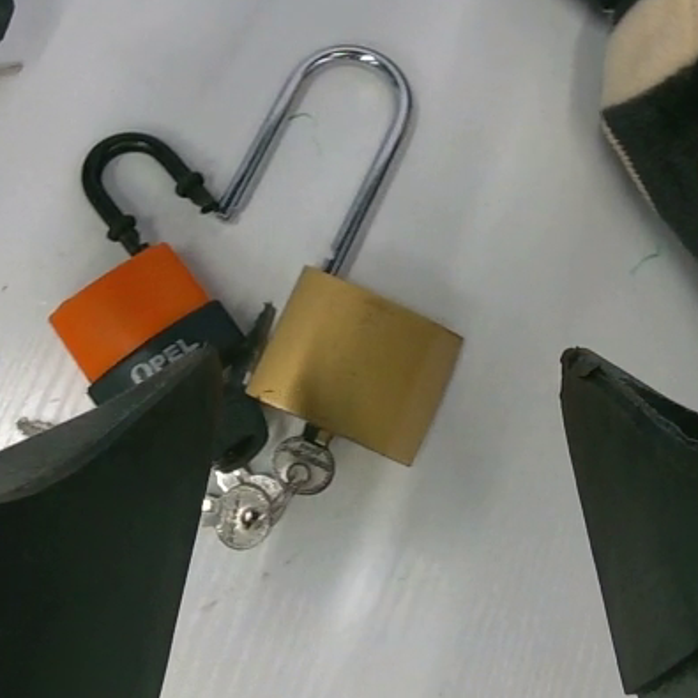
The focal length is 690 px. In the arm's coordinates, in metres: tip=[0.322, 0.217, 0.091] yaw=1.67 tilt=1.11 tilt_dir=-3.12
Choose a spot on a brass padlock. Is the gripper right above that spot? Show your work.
Brass padlock: pixel (354, 361)
Where the gripper would land: (360, 382)
Gap right in the picture ≈ -0.002 m
Gap up in the picture ≈ 0.006 m
Picture right, in the arm's axes = (cos(yaw), sin(yaw)) = (cos(1.67), sin(1.67)) = (-0.099, 0.995)
Picture up, in the arm's axes = (-sin(yaw), cos(yaw)) = (-0.995, -0.099)
Move = gap right × picture right + gap up × picture up = -0.002 × (-0.099, 0.995) + 0.006 × (-0.995, -0.099) = (-0.006, -0.003) m
New position = tip + move = (0.322, 0.217) + (-0.006, -0.003) = (0.316, 0.214) m
Length of the move = √((-0.006)² + (-0.003)²) = 0.007 m
Lined up (within 0.02 m)? 0.007 < 0.02, so yes
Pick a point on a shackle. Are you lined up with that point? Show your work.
Shackle: pixel (354, 55)
Where the gripper would land: (360, 382)
Gap right in the picture ≈ -0.002 m
Gap up in the picture ≈ 0.117 m
Picture right, in the arm's axes = (cos(yaw), sin(yaw)) = (cos(1.67), sin(1.67)) = (-0.099, 0.995)
Picture up, in the arm's axes = (-sin(yaw), cos(yaw)) = (-0.995, -0.099)
Move = gap right × picture right + gap up × picture up = -0.002 × (-0.099, 0.995) + 0.117 × (-0.995, -0.099) = (-0.116, -0.014) m
New position = tip + move = (0.322, 0.217) + (-0.116, -0.014) = (0.206, 0.203) m
Length of the move = √((-0.116)² + (-0.014)²) = 0.117 m
Lined up (within 0.02 m)? 0.117 ≥ 0.02, so no
